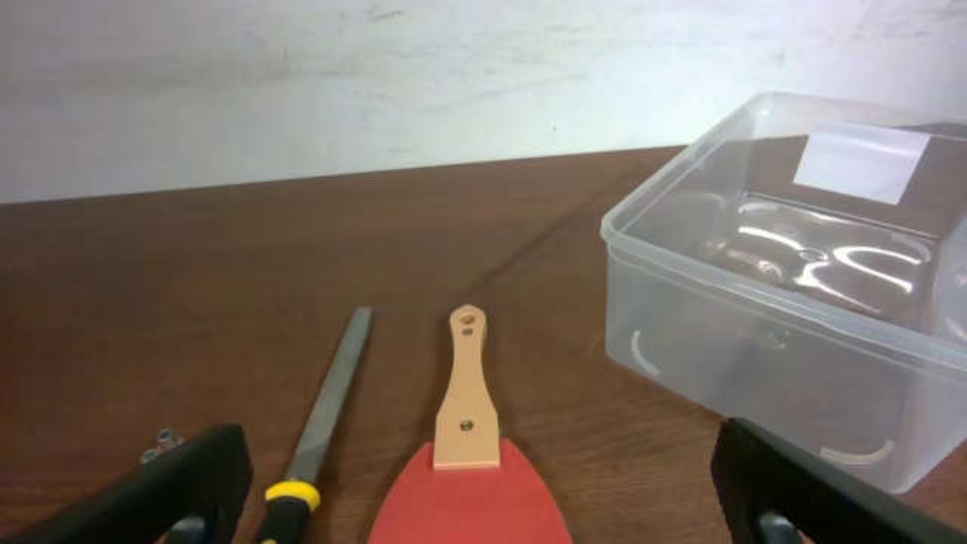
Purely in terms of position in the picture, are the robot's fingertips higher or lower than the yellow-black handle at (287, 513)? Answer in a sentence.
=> In the picture, the robot's fingertips appear higher than the yellow-black handle at (287, 513).
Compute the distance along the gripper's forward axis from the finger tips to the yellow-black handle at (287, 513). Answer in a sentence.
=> That'd be 8.5cm.
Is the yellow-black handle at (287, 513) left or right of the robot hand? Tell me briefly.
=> Left, as far as I can tell.
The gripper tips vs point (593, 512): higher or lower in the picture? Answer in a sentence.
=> The gripper tips are higher in the picture.
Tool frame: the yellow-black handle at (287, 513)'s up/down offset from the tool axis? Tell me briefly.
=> 12.9cm down in the tool frame.
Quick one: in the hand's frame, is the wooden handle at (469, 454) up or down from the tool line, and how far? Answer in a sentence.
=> It's 12.0cm down in the gripper's frame.
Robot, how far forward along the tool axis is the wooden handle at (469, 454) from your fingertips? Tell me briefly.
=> Roughly 11.2cm ahead of the tips.
